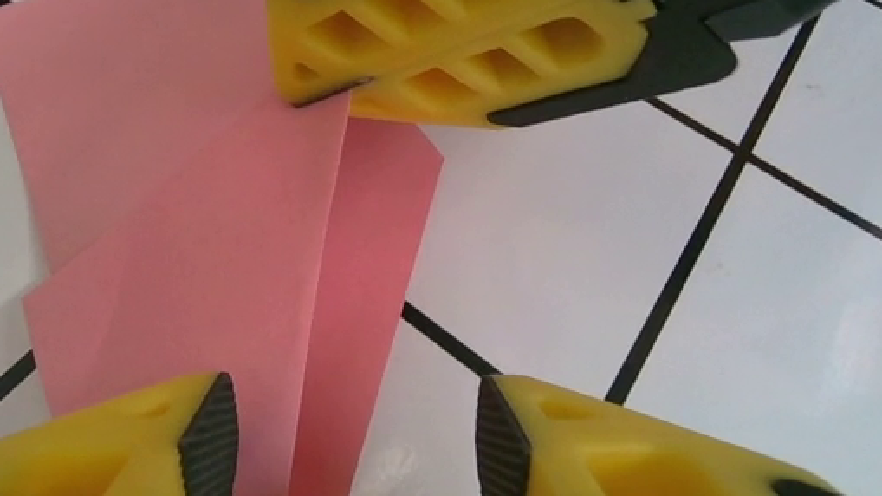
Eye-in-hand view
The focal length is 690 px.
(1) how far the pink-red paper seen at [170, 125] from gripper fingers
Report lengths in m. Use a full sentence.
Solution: Right now, the pink-red paper is 0.103 m from the gripper tips.
